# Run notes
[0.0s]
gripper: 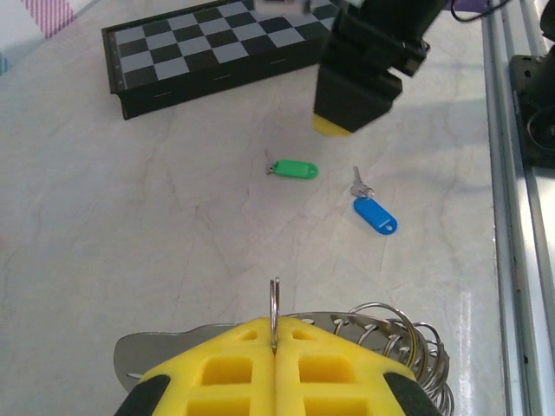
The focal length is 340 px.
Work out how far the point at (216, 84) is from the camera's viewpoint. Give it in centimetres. 45.1cm.
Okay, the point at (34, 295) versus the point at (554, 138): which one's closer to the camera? The point at (34, 295).
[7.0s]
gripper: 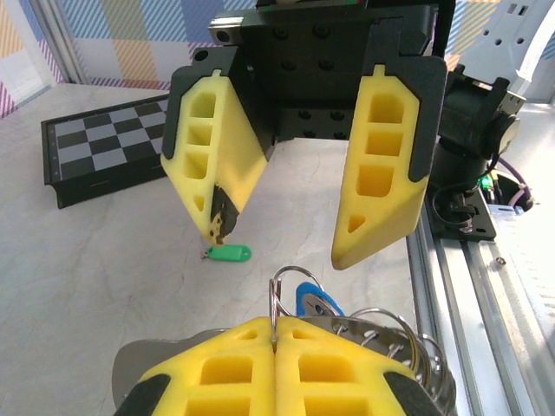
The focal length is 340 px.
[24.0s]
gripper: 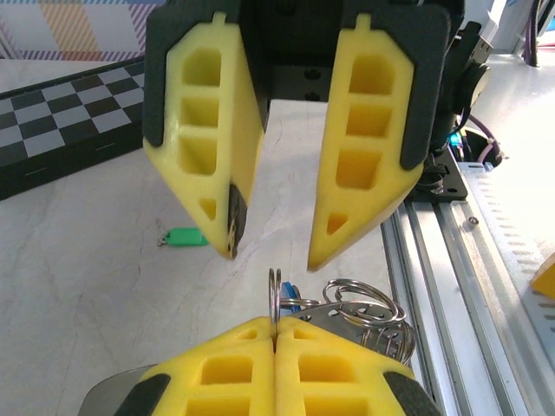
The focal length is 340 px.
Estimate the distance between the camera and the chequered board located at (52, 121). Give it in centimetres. 42.5cm.
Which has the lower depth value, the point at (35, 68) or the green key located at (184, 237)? The green key located at (184, 237).
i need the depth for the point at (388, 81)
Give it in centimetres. 8.6cm.
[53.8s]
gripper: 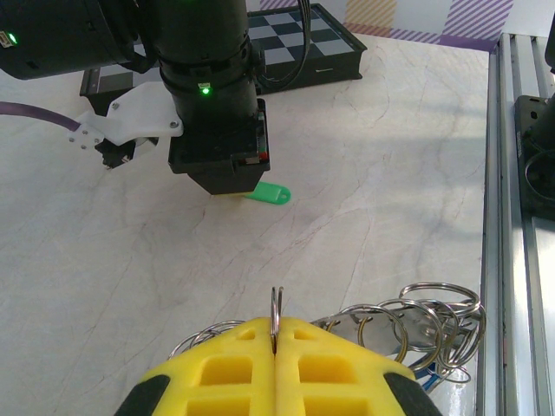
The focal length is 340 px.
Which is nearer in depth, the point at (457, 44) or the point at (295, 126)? The point at (295, 126).
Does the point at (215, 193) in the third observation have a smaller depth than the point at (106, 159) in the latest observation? Yes.
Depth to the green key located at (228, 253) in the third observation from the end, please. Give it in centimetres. 37.6cm.
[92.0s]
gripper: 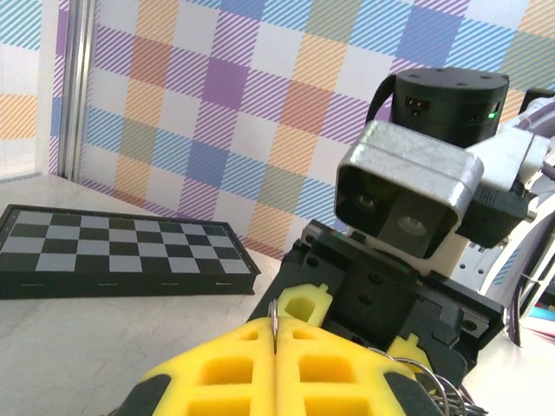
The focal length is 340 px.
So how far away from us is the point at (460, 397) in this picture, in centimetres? 11.8cm.
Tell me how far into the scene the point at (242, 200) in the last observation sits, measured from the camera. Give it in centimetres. 75.9cm.
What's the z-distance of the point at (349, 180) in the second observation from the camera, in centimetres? 10.9cm.
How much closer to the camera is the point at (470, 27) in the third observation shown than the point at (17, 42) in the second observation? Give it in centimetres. 36.1cm.
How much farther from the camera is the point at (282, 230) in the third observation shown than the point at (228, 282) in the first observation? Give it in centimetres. 5.7cm.
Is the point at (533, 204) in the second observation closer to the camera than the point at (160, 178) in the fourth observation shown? No.
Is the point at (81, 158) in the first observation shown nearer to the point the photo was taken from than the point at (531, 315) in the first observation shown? No.
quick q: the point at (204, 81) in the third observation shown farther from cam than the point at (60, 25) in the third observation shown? No.
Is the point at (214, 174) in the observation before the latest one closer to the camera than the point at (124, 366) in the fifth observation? Yes.
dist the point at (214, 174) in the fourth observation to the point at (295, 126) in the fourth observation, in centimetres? 19.2cm.
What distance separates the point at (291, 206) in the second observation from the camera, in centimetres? 43.9cm.
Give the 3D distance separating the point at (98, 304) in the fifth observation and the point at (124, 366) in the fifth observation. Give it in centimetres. 10.6cm.
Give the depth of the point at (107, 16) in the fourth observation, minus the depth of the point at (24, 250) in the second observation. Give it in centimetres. -22.8cm.
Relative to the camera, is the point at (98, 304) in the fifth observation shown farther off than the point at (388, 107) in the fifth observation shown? No.
